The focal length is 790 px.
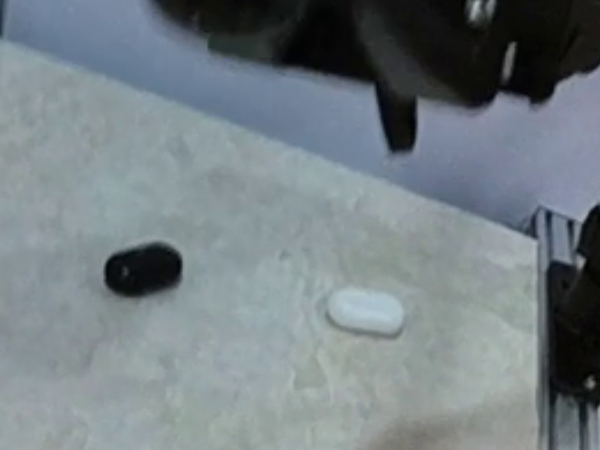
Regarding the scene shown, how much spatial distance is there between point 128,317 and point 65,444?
13.3 cm

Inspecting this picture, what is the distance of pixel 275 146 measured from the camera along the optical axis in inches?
34.16

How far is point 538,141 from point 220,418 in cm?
52.9

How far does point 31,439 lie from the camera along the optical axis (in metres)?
0.471

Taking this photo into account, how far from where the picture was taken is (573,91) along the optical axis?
0.839m

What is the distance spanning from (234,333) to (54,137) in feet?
0.988

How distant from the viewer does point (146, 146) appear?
793mm

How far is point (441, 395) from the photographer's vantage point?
614mm

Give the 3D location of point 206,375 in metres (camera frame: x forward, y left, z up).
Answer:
(0.564, 0.067, -0.110)

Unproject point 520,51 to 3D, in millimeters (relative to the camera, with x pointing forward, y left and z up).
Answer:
(184, -54, 41)

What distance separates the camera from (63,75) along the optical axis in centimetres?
86.8

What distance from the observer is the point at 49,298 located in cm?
57.7

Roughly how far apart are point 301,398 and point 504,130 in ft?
1.496

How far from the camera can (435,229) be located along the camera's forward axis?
0.820 meters

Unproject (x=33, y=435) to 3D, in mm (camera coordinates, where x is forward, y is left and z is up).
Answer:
(473, 168, -137)

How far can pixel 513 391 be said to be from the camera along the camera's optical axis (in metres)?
0.640

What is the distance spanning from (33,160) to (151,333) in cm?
24.2

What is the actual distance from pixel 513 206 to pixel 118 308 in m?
0.526
